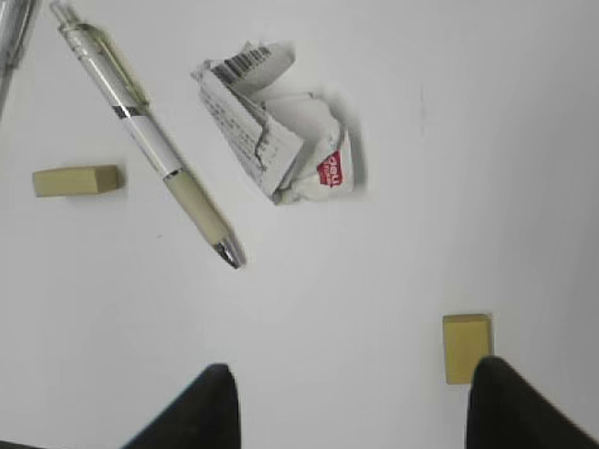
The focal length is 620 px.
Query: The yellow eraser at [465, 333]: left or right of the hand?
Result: The answer is right.
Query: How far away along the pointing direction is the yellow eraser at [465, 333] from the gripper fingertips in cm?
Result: I'd say 15.7cm.
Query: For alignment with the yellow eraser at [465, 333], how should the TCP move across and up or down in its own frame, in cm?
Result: The gripper should go 5.6cm right and 7.3cm down.
